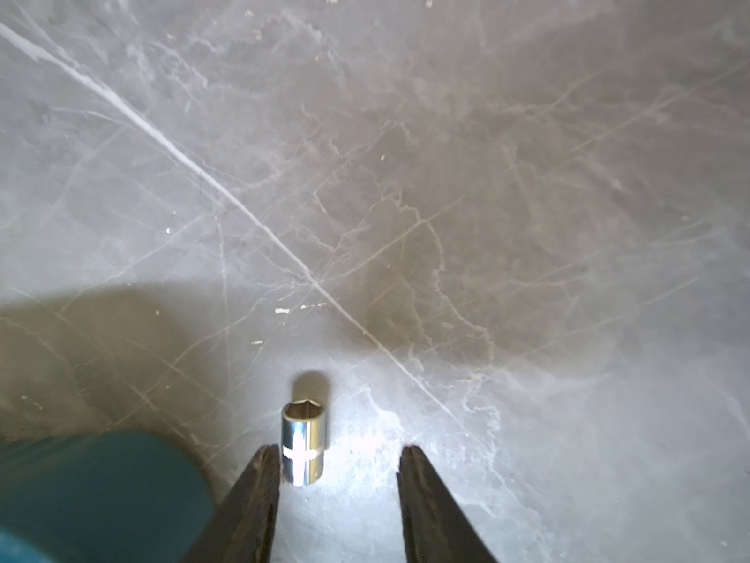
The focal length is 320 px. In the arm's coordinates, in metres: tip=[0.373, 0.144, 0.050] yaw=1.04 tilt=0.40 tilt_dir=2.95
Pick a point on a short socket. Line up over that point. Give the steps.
Short socket: pixel (303, 429)
Where the gripper would land: (344, 399)
Gap right in the picture ~ -0.016 m
Gap up in the picture ~ -0.008 m
Picture right, in the arm's axes = (cos(yaw), sin(yaw)) = (cos(1.04), sin(1.04)) = (0.506, 0.862)
Picture up, in the arm's axes = (-sin(yaw), cos(yaw)) = (-0.862, 0.506)
Move = gap right * picture right + gap up * picture up = -0.016 * (0.506, 0.862) + (-0.008) * (-0.862, 0.506) = (-0.001, -0.018) m
Target = tip + move = (0.373, 0.144) + (-0.001, -0.018) = (0.372, 0.126) m
Distance to move = sqrt((-0.001)**2 + (-0.018)**2) = 0.018 m
Already lined up (within 0.02 m)? 0.018 < 0.02, so yes
